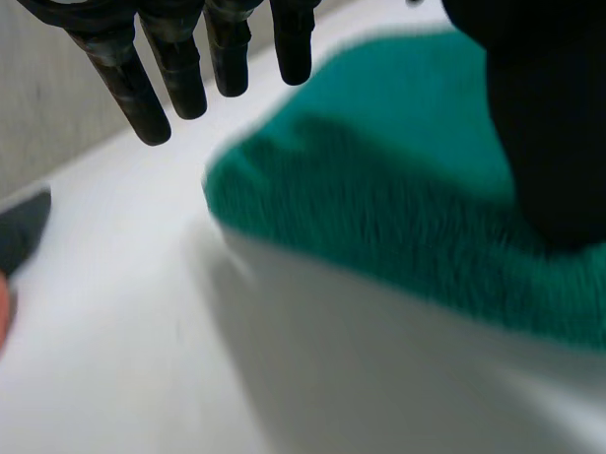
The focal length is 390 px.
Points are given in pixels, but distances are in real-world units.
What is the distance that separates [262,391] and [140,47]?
1.921 ft

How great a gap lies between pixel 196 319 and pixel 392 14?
465mm

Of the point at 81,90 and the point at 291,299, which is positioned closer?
the point at 291,299

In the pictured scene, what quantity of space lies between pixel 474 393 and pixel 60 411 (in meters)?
0.179

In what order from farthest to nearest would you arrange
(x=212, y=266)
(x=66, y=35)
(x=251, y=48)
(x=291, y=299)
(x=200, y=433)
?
(x=251, y=48), (x=66, y=35), (x=212, y=266), (x=291, y=299), (x=200, y=433)

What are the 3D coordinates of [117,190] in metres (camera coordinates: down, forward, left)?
(-0.036, 0.382, 0.183)

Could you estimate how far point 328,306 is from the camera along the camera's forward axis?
0.559ft

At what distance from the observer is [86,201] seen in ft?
1.306

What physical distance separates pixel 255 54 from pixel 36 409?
1.981 ft

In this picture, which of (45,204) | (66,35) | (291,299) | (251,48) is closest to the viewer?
(291,299)

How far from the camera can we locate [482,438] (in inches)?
4.74

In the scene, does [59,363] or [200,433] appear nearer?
[200,433]

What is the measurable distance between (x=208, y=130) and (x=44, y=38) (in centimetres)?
30.9

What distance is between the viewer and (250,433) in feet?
0.455

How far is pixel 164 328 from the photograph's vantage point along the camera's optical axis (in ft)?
0.631

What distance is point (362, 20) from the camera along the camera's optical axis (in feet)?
1.764

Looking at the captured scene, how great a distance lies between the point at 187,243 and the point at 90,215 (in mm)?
169

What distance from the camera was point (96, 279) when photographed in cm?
25.8

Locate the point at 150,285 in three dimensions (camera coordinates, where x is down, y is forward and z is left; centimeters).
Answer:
(3.4, 22.7, 9.0)

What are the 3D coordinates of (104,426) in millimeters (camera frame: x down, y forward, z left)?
(84, 161, 83)

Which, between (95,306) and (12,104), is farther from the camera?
(12,104)

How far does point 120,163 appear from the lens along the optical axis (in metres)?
0.460

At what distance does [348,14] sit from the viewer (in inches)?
24.40
